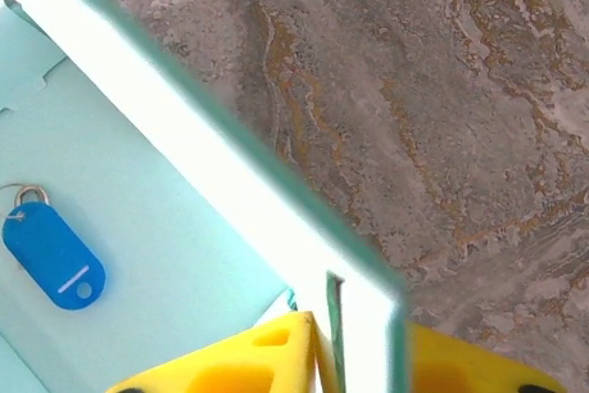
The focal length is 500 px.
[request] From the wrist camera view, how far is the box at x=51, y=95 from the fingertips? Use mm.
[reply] 182 millimeters
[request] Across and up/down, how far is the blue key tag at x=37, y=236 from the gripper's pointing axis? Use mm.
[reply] left: 115 millimeters / down: 46 millimeters
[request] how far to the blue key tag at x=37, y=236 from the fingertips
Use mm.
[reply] 156 millimeters
